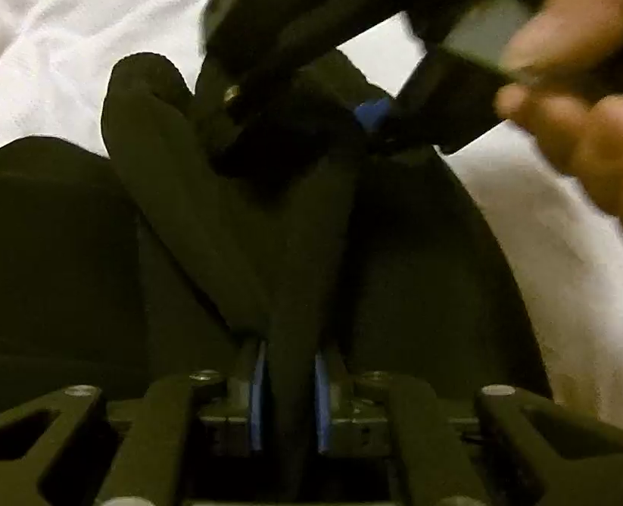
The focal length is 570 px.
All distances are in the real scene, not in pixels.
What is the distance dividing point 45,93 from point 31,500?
13.27 inches

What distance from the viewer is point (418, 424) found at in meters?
0.085

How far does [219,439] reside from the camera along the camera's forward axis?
0.097m

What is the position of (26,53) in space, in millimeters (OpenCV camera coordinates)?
(-209, -144, 360)

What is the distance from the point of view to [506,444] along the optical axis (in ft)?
0.264

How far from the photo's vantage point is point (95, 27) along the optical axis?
15.12 inches

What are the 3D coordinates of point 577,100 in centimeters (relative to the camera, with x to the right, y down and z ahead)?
(6.1, -3.4, 11.7)

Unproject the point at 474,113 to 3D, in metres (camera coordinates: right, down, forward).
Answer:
(0.059, -0.050, 0.196)

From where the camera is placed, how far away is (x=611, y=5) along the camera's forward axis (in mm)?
102

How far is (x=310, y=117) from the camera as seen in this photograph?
205 mm

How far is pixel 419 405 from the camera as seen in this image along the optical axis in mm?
93

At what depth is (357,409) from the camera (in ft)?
0.329

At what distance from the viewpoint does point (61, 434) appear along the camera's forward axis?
7.7 cm
